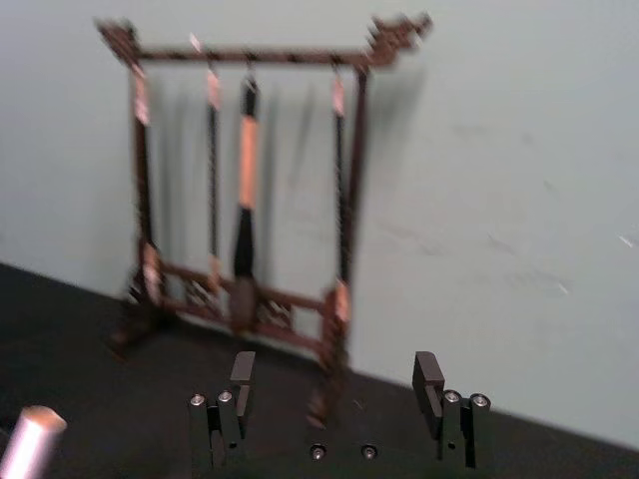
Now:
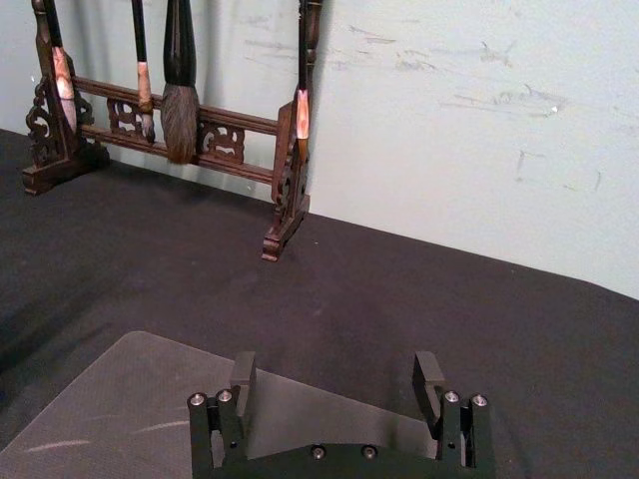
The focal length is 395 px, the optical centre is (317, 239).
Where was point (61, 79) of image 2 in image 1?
[149, 266]
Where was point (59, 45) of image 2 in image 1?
[150, 242]
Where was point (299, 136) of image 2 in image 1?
[339, 314]
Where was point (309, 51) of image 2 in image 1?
[346, 251]
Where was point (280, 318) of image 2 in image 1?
out of view
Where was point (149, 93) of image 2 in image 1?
[217, 277]
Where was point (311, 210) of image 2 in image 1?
[352, 367]
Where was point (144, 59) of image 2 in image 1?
[213, 251]
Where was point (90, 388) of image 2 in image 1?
out of view
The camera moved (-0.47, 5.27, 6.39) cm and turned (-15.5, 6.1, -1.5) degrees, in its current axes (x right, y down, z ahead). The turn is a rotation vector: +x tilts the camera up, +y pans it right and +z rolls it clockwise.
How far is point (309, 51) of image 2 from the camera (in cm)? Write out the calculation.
Same point in image 1: (346, 251)
Lens distortion: small
With the camera's turn undone = (346, 251) rotated by (15.5, -6.1, 1.5) degrees = (305, 142)
Parallax in y = 142 - 51 = 91 px
Pixels from centre = 142 - 239 = -97 px
Depth = (focal length * move down - pixels from centre * move ahead) / parallax = (395 * 5.27 - (-97) * 6.39) / 91 = (2081.65 - (-619.83)) / 91 = 2701.48 / 91 = 29.7 cm
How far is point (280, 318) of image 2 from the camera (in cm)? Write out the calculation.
Same point in image 1: out of view, so can't triangulate
Estimated depth: about 28.1 cm
